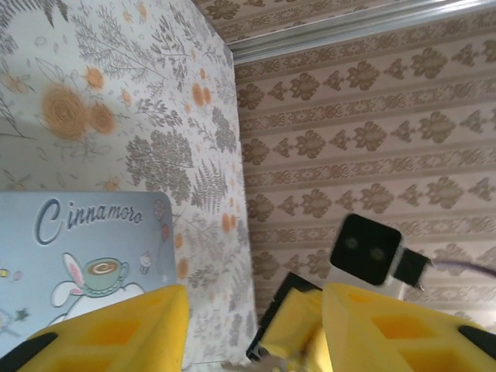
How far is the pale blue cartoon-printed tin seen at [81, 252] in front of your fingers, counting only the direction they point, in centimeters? 6.4 cm
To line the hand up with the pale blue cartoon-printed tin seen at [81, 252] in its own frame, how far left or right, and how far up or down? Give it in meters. Left: 0.096 m; down: 0.034 m
